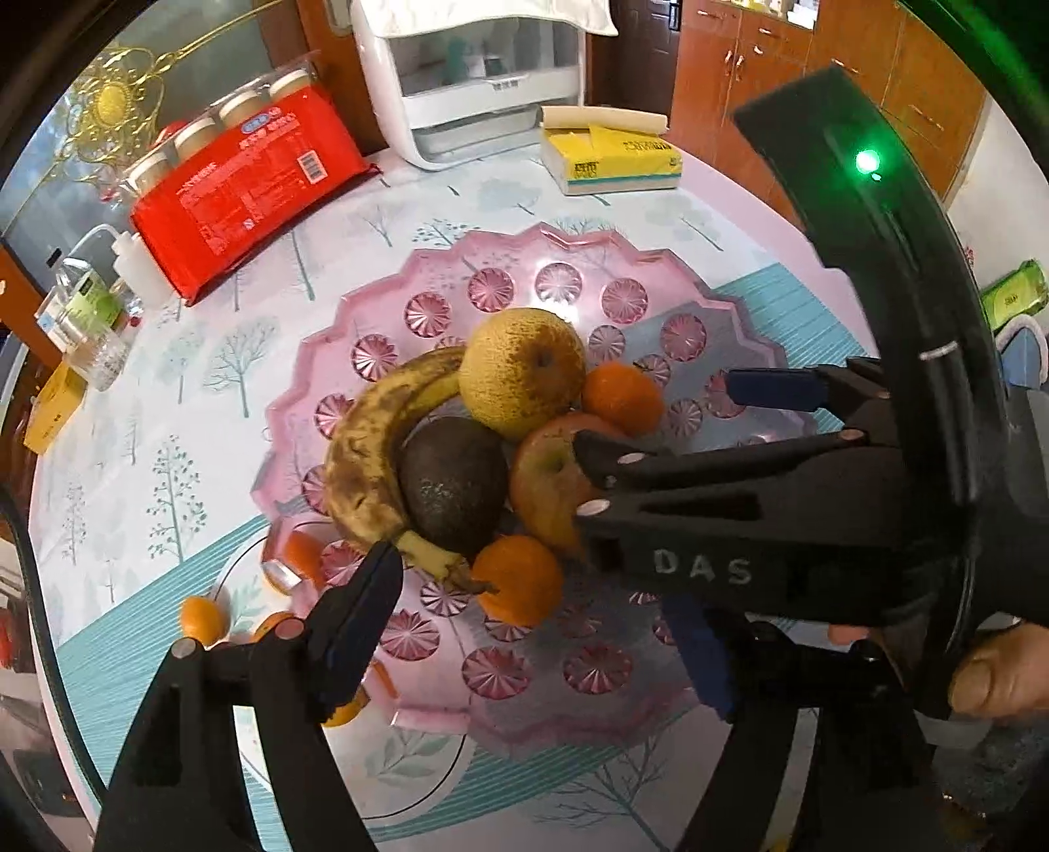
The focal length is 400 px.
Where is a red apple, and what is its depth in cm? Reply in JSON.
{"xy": [551, 486], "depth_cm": 17.3}
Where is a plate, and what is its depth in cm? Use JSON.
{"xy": [598, 672], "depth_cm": 14.6}
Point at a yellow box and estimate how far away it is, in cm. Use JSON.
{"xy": [588, 161], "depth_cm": 32.6}
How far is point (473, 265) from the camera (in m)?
0.240
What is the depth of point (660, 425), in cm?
22.8
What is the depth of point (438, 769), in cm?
16.5
